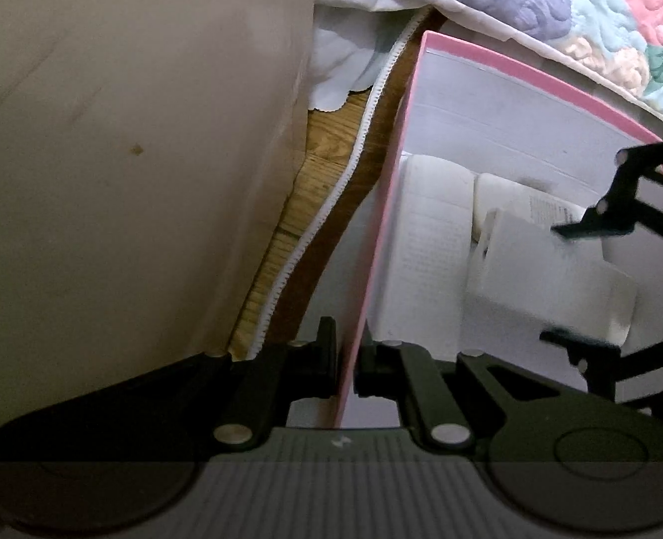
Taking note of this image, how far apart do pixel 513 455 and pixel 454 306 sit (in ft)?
0.567

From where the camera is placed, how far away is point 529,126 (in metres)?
0.209

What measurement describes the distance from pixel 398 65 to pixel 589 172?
0.174 m

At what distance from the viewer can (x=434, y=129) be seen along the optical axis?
23.8 cm

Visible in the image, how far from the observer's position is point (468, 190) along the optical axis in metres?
0.245

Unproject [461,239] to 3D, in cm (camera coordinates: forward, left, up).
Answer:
(23.3, -8.5, 1.9)

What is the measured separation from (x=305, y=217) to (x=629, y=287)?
244mm

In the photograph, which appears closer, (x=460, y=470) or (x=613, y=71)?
(x=460, y=470)

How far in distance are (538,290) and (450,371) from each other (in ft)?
0.498

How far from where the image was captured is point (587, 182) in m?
0.231

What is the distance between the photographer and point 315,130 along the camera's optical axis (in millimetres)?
287

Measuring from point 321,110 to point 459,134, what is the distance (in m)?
0.121

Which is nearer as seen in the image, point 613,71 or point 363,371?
point 363,371

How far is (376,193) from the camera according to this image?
254 millimetres

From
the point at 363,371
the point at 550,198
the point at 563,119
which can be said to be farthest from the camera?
the point at 550,198

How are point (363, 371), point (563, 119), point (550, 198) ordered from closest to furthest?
point (363, 371) → point (563, 119) → point (550, 198)

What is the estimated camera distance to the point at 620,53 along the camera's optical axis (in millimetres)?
193

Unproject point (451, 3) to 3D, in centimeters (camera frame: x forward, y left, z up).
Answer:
(18.0, -7.5, 16.5)

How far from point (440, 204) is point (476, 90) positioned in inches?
3.19

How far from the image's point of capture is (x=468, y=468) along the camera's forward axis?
0.052 m

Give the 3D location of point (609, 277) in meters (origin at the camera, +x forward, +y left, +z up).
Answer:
(0.205, -0.192, -0.009)

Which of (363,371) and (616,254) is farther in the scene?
(616,254)

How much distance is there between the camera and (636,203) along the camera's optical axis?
0.470 feet
